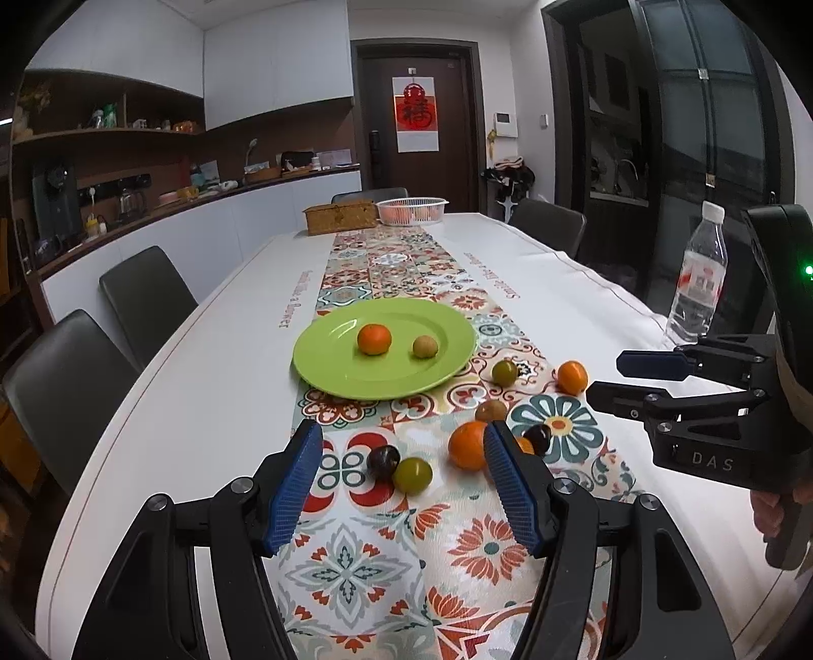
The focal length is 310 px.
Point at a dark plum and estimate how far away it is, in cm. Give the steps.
Location: (382, 461)
Opposite edges: (367, 456), (396, 468)
Size in the image = √((396 - 367)² + (468 - 456)²) = 31 px
Real size ≈ 2.4 cm
Depth = focal length · real size / size in the image = 310 · 2.4 / 31 = 24.0 cm
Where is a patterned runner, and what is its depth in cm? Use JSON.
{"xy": [356, 564], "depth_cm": 17.2}
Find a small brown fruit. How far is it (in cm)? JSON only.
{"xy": [426, 347], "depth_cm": 34.9}
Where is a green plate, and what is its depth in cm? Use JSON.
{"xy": [336, 373], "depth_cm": 33.9}
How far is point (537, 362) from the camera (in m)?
0.345
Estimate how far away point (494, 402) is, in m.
0.263
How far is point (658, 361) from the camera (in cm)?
15.0
